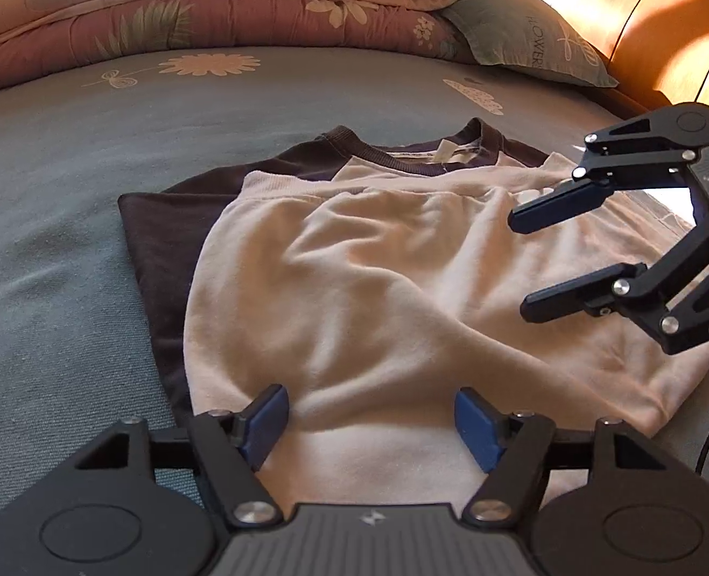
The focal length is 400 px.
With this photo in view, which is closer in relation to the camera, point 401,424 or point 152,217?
point 401,424

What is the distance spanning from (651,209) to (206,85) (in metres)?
0.57

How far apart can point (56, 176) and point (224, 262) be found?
208 millimetres

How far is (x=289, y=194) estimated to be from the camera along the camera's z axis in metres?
0.22

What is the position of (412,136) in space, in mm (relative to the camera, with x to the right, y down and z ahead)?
(56, -150, 375)

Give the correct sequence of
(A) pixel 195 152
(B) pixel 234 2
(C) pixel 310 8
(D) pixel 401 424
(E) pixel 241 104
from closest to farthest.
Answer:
(D) pixel 401 424, (A) pixel 195 152, (E) pixel 241 104, (B) pixel 234 2, (C) pixel 310 8

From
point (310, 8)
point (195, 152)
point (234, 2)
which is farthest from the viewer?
point (310, 8)

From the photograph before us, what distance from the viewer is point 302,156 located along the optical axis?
30.3cm

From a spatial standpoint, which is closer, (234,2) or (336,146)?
(336,146)

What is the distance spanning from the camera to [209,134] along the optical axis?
1.054 ft

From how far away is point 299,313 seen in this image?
17.4 centimetres

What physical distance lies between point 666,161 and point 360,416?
7.55 inches

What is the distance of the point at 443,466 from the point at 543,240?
0.581 ft

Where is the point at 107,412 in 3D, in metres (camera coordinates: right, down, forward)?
(-0.105, 0.051, 0.140)

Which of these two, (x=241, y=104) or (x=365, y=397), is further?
(x=241, y=104)

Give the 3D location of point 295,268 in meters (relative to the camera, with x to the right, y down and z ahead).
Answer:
(-0.028, -0.009, 0.186)

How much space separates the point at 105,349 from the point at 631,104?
1.06 metres

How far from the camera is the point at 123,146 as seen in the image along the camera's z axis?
28.8cm

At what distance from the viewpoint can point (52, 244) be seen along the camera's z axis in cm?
19.8

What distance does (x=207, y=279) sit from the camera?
173mm

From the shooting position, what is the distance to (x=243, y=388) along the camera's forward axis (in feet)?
0.48

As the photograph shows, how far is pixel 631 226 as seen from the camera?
29.7 cm

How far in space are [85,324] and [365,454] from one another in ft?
0.48
